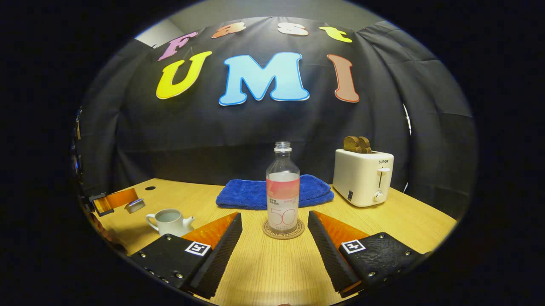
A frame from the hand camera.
From where this photo was taken, how far away is the spot at [344, 155] in millimeters? Leave out the unit.
382
How much more depth does the spot at [269, 130] have than the spot at [285, 182] in millimeters? Leave out the unit.
293
Report the depth value at the spot at [204, 94]. Give it in millimeters. Leave out the unit.
476
